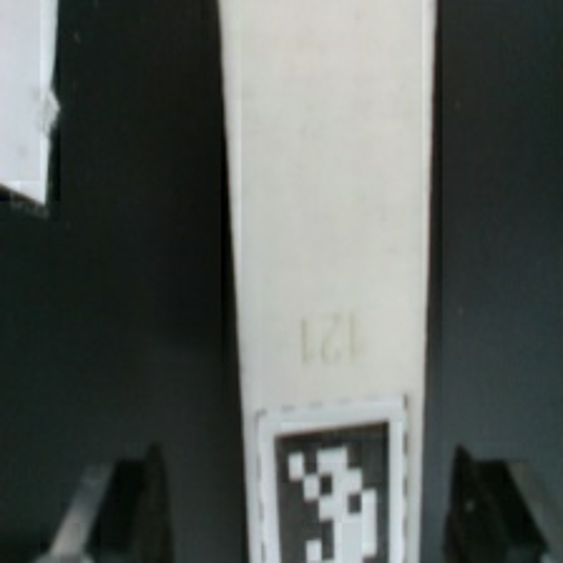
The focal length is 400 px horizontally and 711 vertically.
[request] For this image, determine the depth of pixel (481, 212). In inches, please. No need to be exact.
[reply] About 4 in from the camera.
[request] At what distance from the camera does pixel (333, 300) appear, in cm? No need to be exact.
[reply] About 6 cm.
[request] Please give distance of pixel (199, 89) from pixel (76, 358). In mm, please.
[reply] roughly 47 mm
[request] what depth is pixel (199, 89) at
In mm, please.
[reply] It's roughly 86 mm from the lens.
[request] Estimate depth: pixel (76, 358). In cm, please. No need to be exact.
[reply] Somewhere near 10 cm.
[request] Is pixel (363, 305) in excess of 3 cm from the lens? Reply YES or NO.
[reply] YES.
